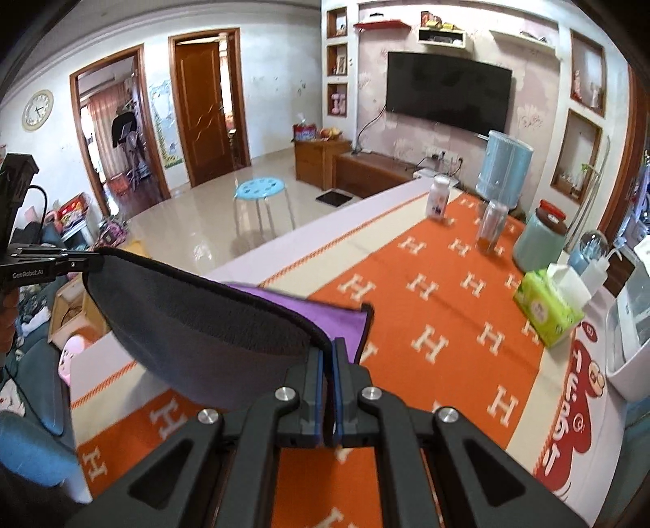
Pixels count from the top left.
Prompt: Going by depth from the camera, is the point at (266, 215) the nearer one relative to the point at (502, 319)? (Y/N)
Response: N

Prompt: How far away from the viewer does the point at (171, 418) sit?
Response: 23.7 centimeters

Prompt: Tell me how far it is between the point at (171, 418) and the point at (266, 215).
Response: 201.3 centimeters

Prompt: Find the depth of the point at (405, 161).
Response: 211.3 centimeters

